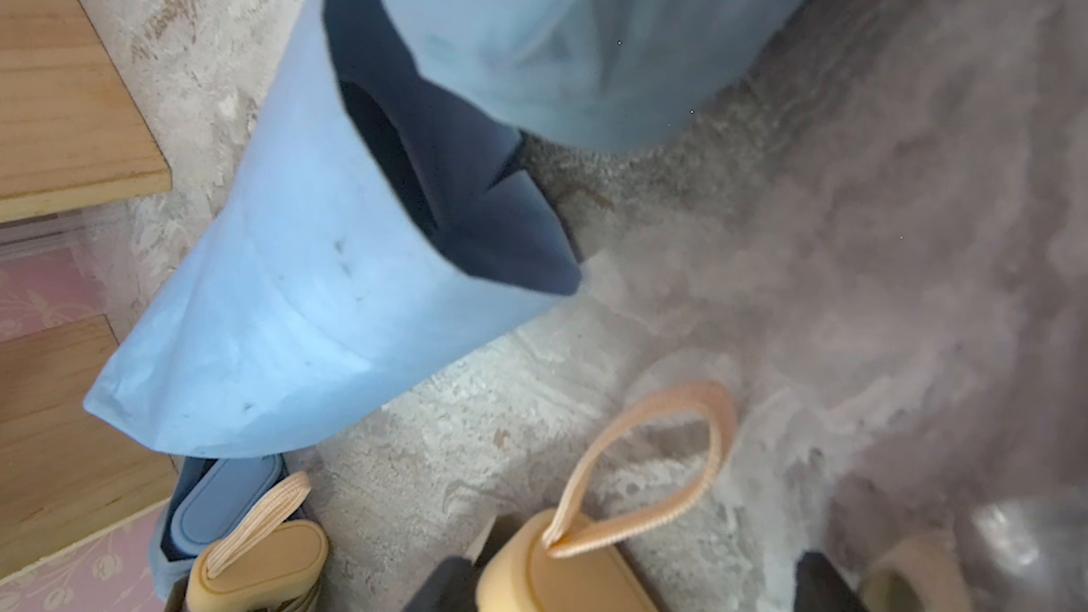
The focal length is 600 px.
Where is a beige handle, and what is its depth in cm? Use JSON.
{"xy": [704, 399], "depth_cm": 10.7}
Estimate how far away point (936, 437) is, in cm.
8.3
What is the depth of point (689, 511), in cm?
11.9
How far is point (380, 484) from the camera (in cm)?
22.8
